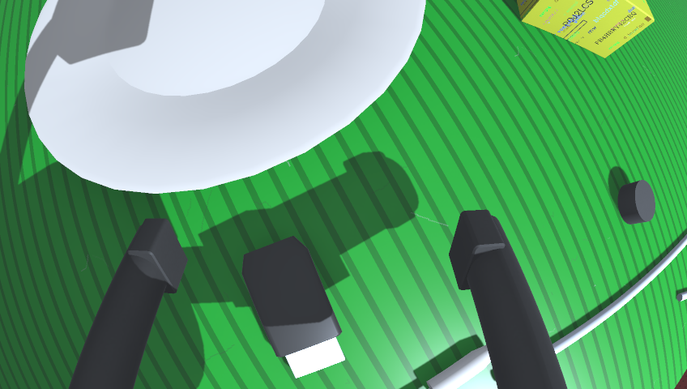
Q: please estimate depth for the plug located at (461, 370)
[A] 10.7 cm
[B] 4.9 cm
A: A
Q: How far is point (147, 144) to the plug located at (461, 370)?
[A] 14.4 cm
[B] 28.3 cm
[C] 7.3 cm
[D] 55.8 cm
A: A
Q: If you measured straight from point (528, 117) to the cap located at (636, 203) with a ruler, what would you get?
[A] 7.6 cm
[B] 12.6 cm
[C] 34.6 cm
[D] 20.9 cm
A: A
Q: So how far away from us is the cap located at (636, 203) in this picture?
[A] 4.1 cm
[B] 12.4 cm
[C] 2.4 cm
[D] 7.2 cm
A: B
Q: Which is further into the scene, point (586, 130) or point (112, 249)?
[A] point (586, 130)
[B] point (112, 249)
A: A
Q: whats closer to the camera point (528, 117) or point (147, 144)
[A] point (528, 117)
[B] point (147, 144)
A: B
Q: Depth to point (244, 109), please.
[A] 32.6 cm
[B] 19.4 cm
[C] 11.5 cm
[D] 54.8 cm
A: C
